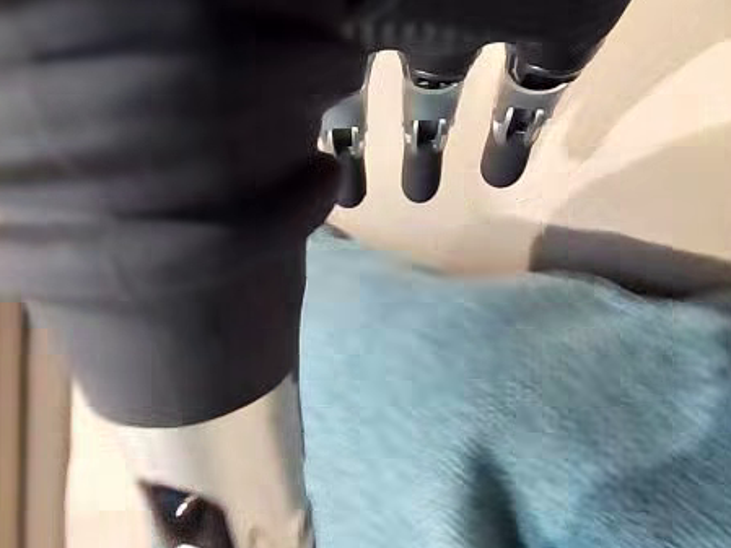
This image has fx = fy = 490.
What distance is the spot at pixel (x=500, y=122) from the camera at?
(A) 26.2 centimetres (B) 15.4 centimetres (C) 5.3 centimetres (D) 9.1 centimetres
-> (B) 15.4 centimetres
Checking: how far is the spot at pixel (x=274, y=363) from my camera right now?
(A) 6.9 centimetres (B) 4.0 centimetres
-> (A) 6.9 centimetres
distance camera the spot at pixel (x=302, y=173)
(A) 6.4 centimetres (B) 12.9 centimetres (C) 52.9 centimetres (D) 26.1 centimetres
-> (A) 6.4 centimetres
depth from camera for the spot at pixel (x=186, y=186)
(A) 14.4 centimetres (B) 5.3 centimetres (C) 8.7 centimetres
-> (B) 5.3 centimetres
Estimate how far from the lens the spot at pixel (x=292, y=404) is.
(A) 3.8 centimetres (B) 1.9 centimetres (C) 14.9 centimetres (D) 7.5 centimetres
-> (D) 7.5 centimetres
